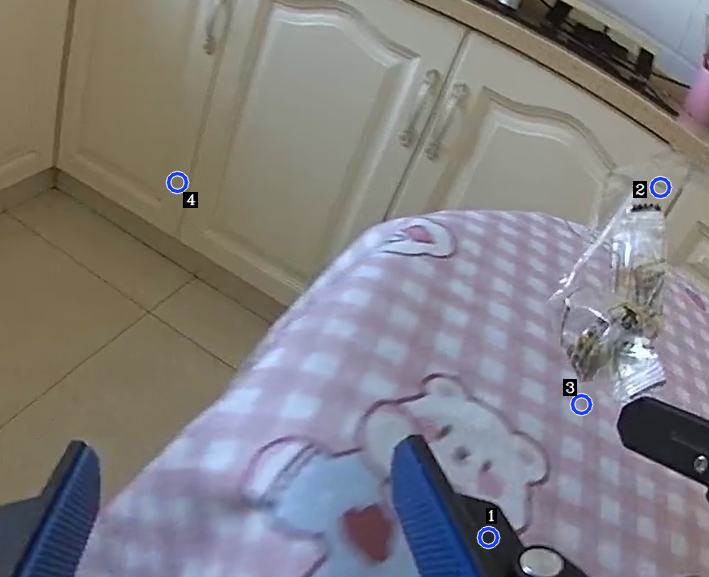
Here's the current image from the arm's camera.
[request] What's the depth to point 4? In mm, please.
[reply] 1163 mm
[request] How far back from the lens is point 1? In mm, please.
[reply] 89 mm
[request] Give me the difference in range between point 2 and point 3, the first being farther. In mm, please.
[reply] 526 mm
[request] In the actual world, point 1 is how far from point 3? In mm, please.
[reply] 204 mm
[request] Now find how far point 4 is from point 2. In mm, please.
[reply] 932 mm
